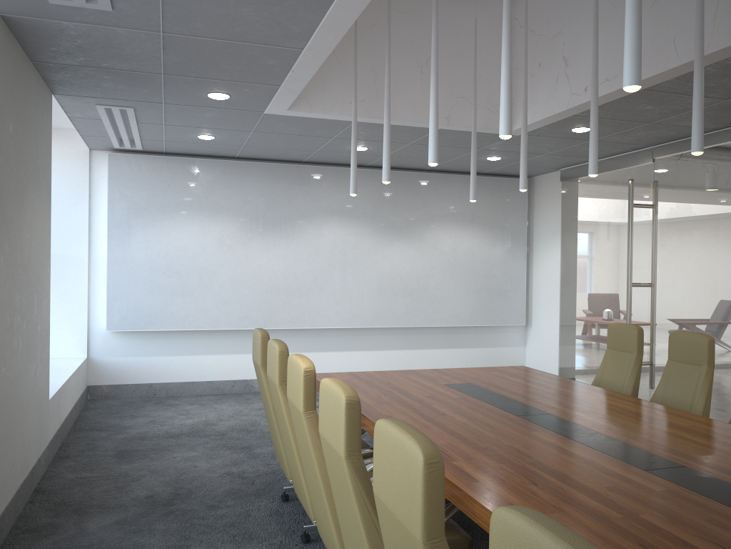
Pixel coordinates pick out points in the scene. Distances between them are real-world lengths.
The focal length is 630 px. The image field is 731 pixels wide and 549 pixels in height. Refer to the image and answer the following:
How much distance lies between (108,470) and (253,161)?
4964 mm

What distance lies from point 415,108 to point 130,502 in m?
4.72

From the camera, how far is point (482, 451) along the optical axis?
350 cm

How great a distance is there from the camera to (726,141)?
700cm

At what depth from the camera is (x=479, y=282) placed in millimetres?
10456

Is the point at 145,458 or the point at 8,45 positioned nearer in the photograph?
the point at 8,45

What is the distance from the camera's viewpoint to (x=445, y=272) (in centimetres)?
1027

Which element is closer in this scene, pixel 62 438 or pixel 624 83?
pixel 624 83

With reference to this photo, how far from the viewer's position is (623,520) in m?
2.56

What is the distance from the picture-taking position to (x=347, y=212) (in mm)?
9762

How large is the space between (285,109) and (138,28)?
7.31 ft

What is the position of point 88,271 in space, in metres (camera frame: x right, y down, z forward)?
(-3.88, -0.03, 8.85)

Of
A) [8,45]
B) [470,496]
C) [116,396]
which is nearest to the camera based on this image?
[470,496]

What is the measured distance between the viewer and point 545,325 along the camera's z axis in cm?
1042

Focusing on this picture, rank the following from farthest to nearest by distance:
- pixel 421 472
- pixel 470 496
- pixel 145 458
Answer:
pixel 145 458, pixel 470 496, pixel 421 472

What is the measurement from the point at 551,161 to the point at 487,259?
6.44 feet

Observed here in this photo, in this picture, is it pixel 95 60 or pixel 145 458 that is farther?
pixel 145 458

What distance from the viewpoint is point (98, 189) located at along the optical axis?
889cm

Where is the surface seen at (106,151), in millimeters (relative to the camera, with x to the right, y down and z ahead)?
(-3655, -1724, 8916)

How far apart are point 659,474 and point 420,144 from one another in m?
5.74

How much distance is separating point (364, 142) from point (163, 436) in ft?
14.0

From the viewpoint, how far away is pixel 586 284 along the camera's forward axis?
9352 mm

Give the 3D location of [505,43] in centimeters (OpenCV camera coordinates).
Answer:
(77, -127, 347)
